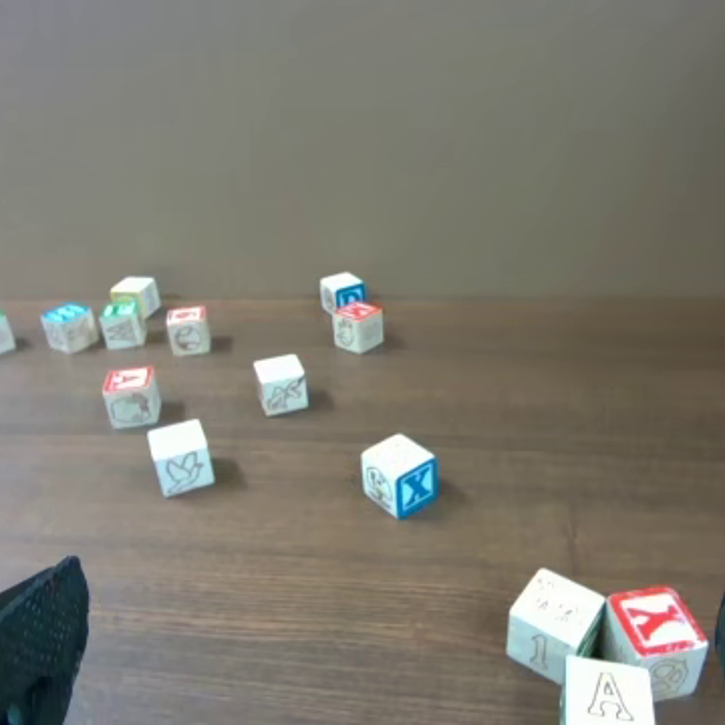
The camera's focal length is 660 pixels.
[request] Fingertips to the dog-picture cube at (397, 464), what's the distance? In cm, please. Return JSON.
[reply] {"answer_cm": 25.2}
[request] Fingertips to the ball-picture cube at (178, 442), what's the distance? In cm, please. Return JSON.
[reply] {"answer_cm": 30.8}
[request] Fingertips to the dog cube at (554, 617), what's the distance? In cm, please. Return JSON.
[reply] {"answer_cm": 18.9}
